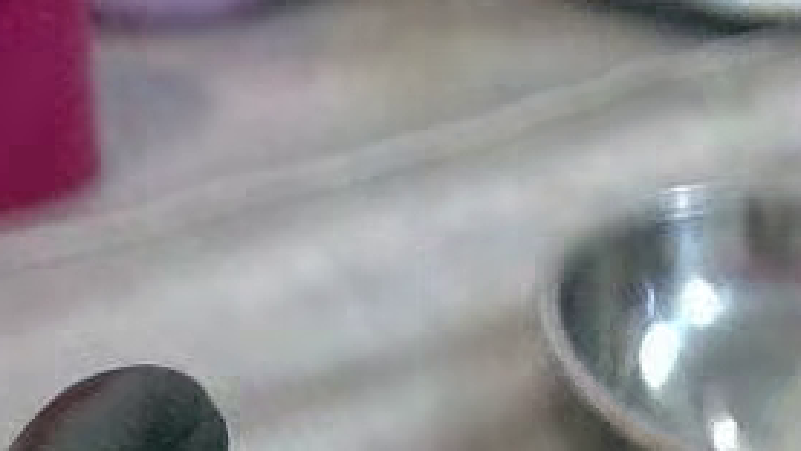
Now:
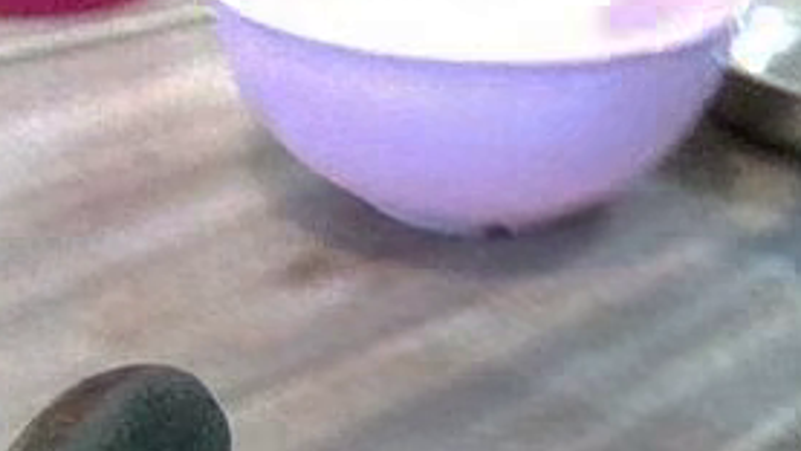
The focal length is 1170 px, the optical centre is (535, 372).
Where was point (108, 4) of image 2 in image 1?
[37, 205]
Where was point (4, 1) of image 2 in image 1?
out of view
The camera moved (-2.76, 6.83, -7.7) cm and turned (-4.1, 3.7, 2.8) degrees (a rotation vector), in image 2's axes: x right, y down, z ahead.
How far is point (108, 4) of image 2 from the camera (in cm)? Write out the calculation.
Match in image 1: (37, 205)
Lens distortion: small
With the camera's turn undone = (37, 205) rotated by (4.1, -3.7, -2.8) degrees = (-72, 140)
Parallax in x = -72 - 108 = -180 px
Pixels from centre = -72 - 535 = -607 px
Depth = (focal length × move right - pixels from centre × move ahead) / parallax = (1170 × (-2.76) - (-607) × (-7.7)) / (-180) = (-3229.2 - 4673.9) / (-180) = -7903.1 / (-180) = 43.9 cm
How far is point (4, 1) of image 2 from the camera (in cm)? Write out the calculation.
Match in image 1: out of view, so can't triangulate
Depth ≈ 41.3 cm
